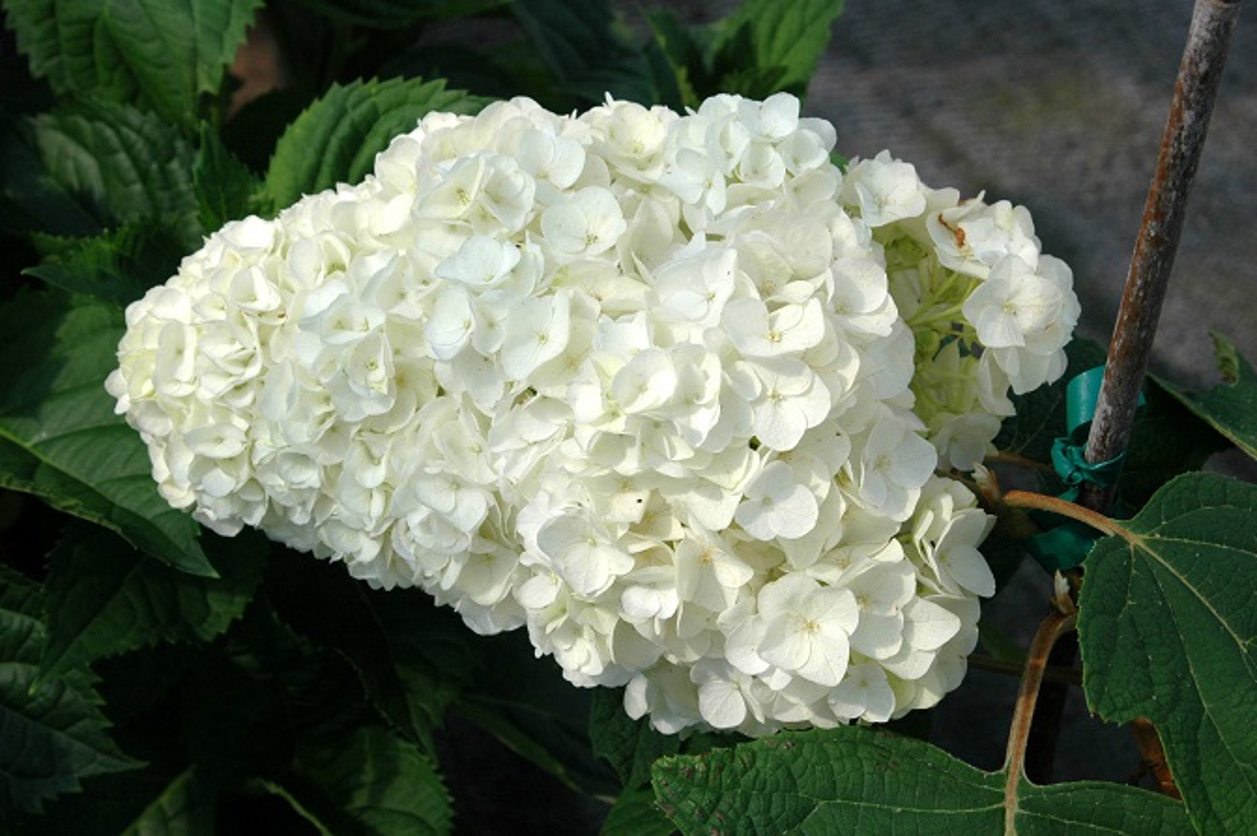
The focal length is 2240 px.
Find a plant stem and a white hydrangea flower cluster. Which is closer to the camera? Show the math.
Plant stem: pixel (1031, 700), depth ≈ 58.2 cm
White hydrangea flower cluster: pixel (623, 395), depth ≈ 52.8 cm
Comparison: 52.8 < 58.2
Closer to the camera: white hydrangea flower cluster
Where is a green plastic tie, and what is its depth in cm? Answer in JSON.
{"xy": [1074, 477], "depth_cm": 59.7}
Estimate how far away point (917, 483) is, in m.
0.544
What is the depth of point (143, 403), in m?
0.613
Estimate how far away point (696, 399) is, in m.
0.529
